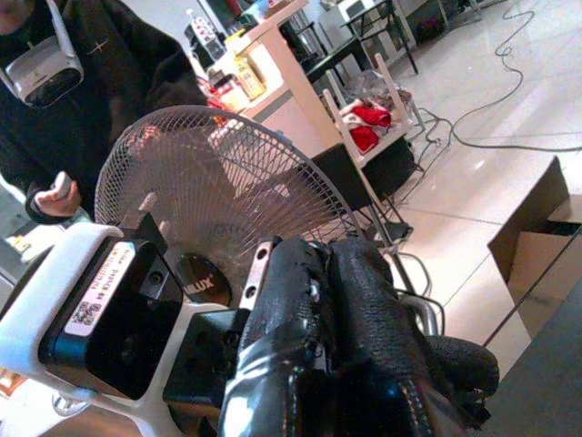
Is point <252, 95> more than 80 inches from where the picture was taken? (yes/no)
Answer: no
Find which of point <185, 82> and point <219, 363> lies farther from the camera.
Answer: point <185, 82>
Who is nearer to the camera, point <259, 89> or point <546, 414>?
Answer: point <546, 414>
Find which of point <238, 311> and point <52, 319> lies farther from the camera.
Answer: point <238, 311>
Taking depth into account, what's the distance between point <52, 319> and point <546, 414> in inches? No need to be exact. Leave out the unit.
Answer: 14
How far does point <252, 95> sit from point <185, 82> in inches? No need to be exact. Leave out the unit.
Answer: 29
